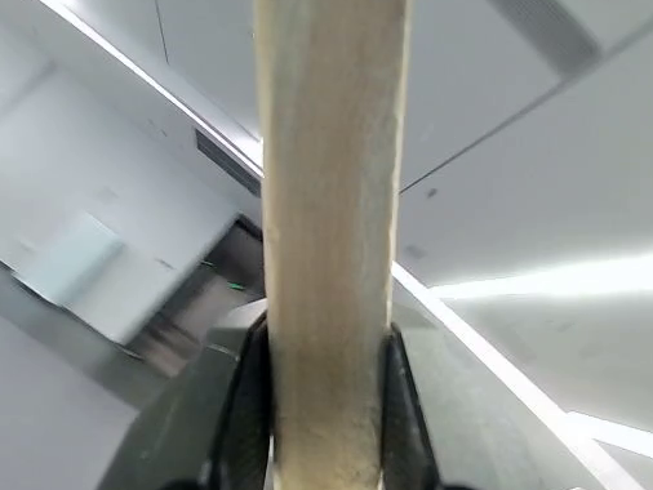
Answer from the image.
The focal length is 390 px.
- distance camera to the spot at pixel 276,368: 7.5 cm
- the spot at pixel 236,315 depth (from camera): 8.1 cm
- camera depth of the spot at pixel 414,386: 6.4 cm
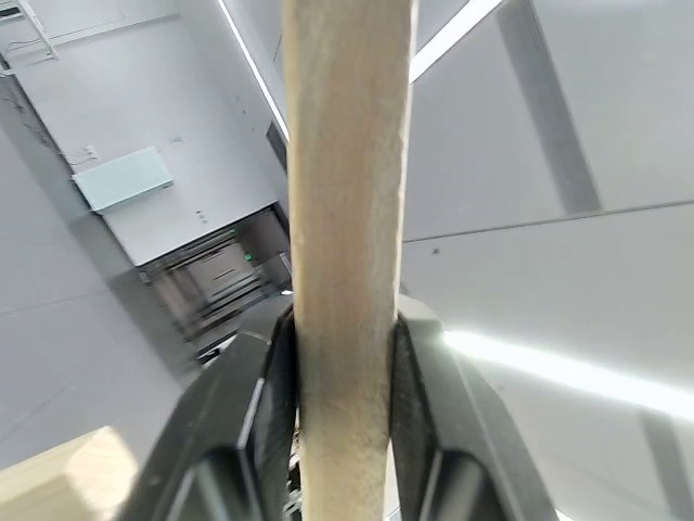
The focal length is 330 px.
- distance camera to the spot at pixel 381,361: 7.5 cm
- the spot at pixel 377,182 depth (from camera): 6.5 cm
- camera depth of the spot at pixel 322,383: 7.6 cm
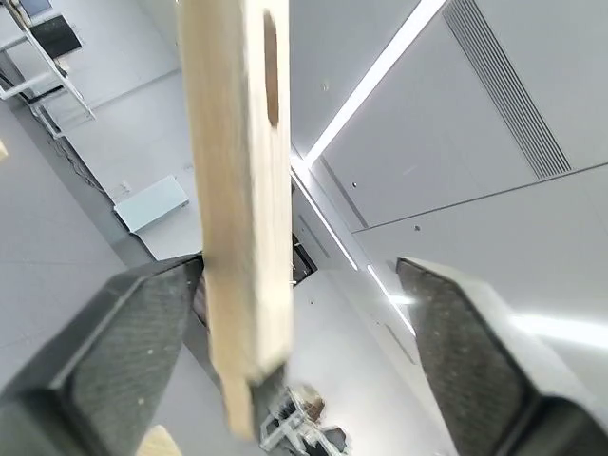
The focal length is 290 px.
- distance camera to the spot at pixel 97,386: 4.8 cm
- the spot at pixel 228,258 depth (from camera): 8.7 cm
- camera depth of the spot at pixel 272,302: 9.5 cm
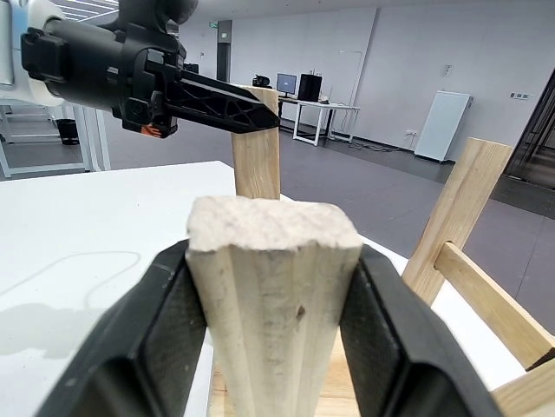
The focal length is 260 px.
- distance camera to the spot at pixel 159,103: 16.8 cm
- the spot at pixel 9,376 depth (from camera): 22.1 cm
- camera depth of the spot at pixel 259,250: 6.6 cm
